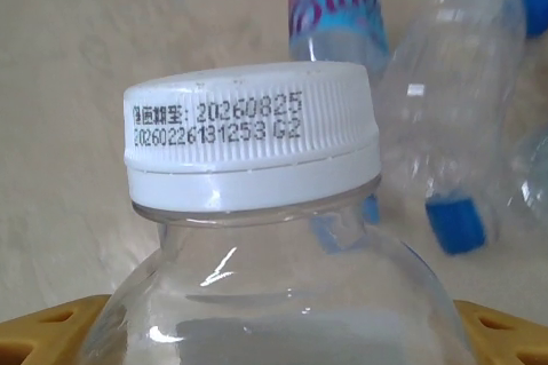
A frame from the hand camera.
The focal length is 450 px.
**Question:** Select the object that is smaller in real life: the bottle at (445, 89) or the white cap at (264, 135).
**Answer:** The white cap.

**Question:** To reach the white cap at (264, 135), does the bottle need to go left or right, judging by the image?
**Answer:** Left.

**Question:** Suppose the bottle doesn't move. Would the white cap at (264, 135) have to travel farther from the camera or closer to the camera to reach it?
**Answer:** Farther.

